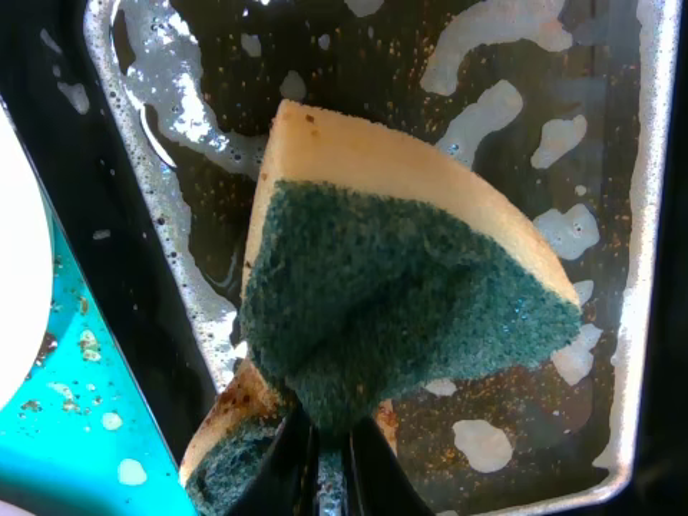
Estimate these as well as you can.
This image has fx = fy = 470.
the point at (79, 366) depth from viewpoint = 17 centimetres.
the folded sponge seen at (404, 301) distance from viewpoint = 9 centimetres.
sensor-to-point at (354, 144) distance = 9 centimetres.
